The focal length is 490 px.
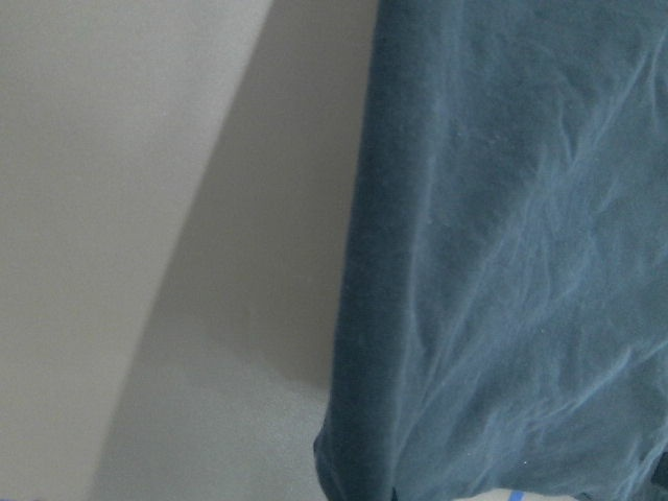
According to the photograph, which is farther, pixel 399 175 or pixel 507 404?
pixel 507 404

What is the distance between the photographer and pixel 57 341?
0.16 meters

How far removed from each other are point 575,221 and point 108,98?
206 millimetres

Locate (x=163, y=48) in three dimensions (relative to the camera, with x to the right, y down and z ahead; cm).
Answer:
(-5.6, -6.7, 15.8)

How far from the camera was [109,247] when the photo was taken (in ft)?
0.54

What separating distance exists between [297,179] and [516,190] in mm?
88

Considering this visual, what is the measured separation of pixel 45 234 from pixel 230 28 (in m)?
0.09

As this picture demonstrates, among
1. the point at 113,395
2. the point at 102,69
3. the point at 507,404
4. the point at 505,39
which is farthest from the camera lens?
the point at 507,404

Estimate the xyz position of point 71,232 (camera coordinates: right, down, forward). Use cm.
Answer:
(-8.6, -0.7, 15.8)

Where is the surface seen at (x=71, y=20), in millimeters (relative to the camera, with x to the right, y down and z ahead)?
(-80, -71, 146)

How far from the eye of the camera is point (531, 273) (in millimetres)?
220

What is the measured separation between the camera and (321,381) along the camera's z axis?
20.6 centimetres

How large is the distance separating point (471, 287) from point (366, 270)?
47 mm

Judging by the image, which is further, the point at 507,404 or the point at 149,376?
the point at 507,404

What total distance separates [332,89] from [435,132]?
0.138 ft

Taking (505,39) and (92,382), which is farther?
(505,39)

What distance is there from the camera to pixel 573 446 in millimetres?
280

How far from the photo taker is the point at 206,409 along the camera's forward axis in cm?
18.8

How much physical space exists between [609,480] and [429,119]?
0.27 m

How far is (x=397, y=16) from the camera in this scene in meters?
0.18

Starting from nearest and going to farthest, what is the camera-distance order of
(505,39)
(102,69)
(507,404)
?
(102,69) < (505,39) < (507,404)

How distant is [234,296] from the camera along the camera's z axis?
7.23 inches

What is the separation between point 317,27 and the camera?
0.577 feet
